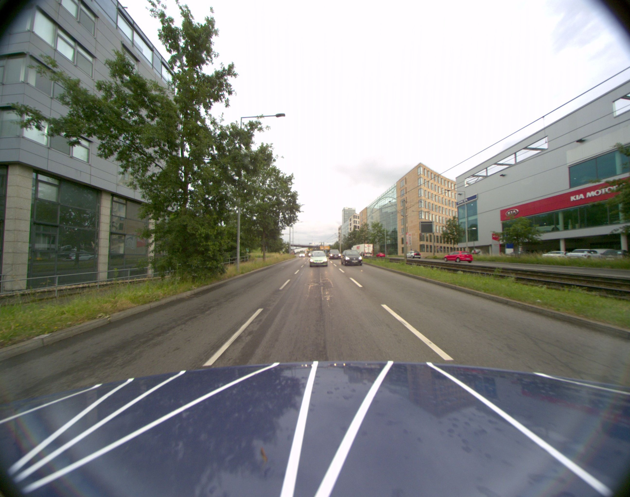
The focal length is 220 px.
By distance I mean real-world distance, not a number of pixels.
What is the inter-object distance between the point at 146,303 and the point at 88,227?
17.0 m

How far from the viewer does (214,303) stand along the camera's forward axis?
7.41 meters

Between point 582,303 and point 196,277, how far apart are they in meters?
12.4

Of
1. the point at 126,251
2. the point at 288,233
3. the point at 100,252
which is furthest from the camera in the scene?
the point at 288,233

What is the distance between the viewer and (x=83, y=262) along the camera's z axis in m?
17.0

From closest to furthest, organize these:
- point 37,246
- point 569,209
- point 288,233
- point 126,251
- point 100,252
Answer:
point 37,246, point 100,252, point 126,251, point 569,209, point 288,233

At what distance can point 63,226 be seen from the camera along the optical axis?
1568 cm

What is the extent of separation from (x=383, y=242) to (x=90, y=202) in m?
69.0

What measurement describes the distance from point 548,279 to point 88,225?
3042 centimetres

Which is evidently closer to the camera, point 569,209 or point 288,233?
point 569,209

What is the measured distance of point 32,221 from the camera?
550 inches

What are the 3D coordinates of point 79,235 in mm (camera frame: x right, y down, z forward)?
(-17819, -1158, 16665)

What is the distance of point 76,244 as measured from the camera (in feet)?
54.1

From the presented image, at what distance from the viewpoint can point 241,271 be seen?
15773mm

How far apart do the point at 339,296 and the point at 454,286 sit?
4518 mm

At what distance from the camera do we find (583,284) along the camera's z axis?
9708mm

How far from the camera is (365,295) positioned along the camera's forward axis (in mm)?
8051

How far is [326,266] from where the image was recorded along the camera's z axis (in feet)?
72.3

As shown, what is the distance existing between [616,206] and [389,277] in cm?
2098

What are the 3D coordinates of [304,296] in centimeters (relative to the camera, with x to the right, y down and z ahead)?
(-41, 165, 799)

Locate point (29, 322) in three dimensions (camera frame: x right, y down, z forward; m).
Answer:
(-6.16, 1.54, 4.76)

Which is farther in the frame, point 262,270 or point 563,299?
point 262,270
